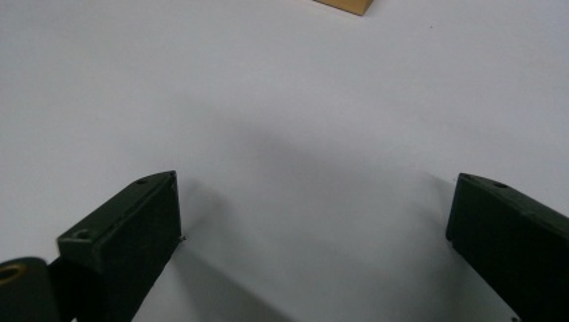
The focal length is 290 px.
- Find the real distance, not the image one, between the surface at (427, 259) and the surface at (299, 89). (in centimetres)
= 9
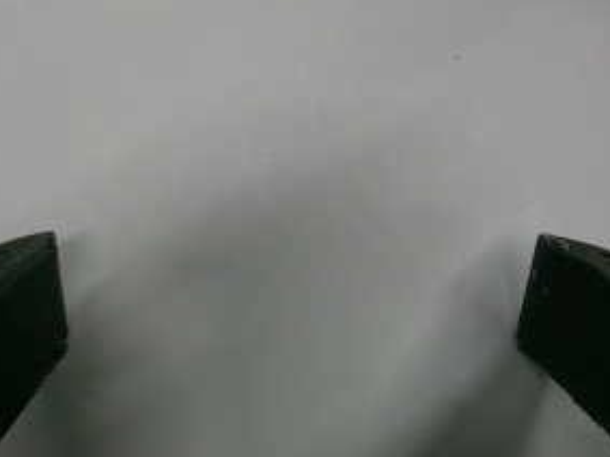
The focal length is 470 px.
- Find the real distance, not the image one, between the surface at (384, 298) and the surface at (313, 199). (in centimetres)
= 3
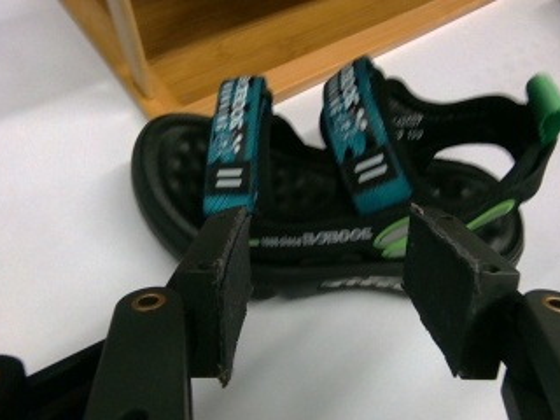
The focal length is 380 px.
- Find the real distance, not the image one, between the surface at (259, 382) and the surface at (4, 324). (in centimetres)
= 11
